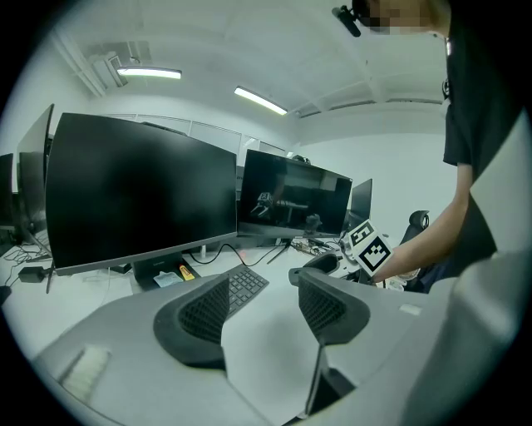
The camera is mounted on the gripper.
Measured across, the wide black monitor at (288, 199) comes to 358 millimeters.
